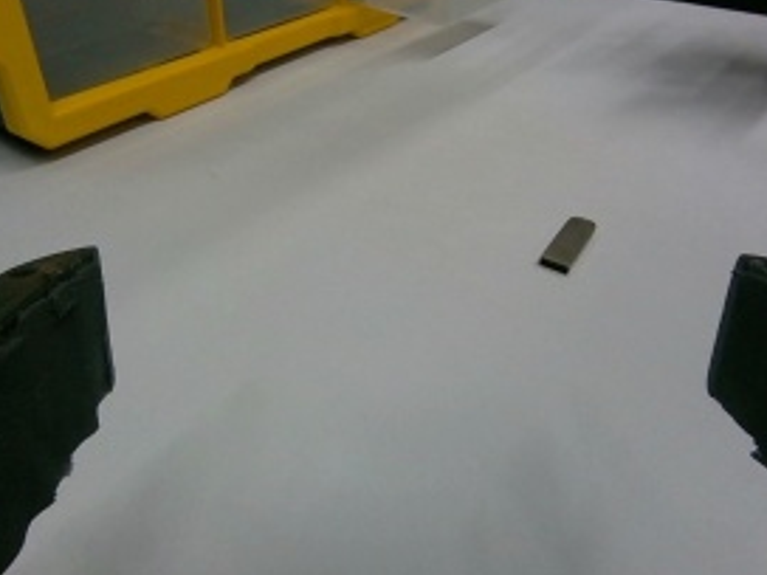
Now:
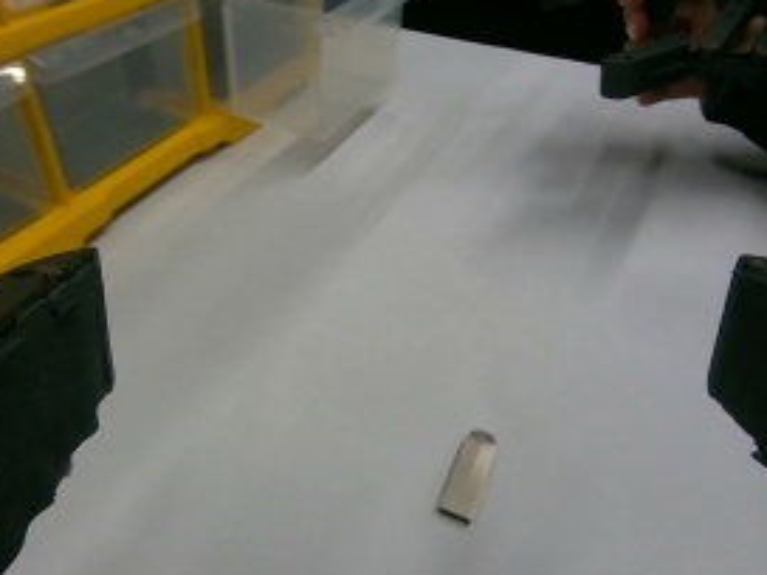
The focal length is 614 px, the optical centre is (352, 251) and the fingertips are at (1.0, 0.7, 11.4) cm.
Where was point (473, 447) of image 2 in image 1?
[577, 226]
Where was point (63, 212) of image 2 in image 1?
[217, 51]
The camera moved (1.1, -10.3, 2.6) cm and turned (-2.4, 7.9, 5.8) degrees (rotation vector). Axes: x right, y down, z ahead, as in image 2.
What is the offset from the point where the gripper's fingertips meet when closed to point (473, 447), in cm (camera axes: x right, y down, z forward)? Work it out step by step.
Match in image 1: (577, 226)
Lens distortion: small
Corrected for the turn = (577, 226) rotated by (2.4, -7.9, -5.8) degrees = (481, 184)
Parallax in y = 184 - 447 = -263 px
Pixels from centre = 184 - 251 = -67 px
Depth = (focal length * move down - pixels from centre * move ahead) / parallax = (614 * (-10.3) - (-67) * 2.6) / (-263) = (-6324.2 - (-174.2)) / (-263) = -6150 / (-263) = 23.4 cm
Right of the camera = (x - centre x) * depth / focal length = (473 - 352) * 23.4 / 614 = 4.6 cm
Down from the camera = (y - centre y) * depth / focal length = (447 - 251) * 23.4 / 614 = 7.5 cm
From the fingertips = (right, down, depth) - fingertips = (4.6, 7.5, 23.4) - (1.0, 0.7, 11.4) = (3.6, 6.8, 12.0) cm
Would the fingertips close on that exact spot? no
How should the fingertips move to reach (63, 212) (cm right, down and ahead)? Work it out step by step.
Match in image 1: (217, 51)
Lens distortion: small
Corrected for the turn = (217, 51) rotated by (2.4, -7.9, -5.8) degrees = (100, 33)
Parallax in y = 33 - 212 = -179 px
Pixels from centre = 33 - 251 = -218 px
Depth = (focal length * move down - pixels from centre * move ahead) / parallax = (614 * (-10.3) - (-218) * 2.6) / (-179) = (-6324.2 - (-566.8)) / (-179) = -5757.4 / (-179) = 32.2 cm
Right of the camera = (x - centre x) * depth / focal length = (63 - 352) * 32.2 / 614 = -15.2 cm
Down from the camera = (y - centre y) * depth / focal length = (212 - 251) * 32.2 / 614 = -2.0 cm
From the fingertips = (right, down, depth) - fingertips = (-15.2, -2.0, 32.2) - (1.0, 0.7, 11.4) = (-16.2, -2.7, 20.8) cm
Would the fingertips close on that exact spot? no
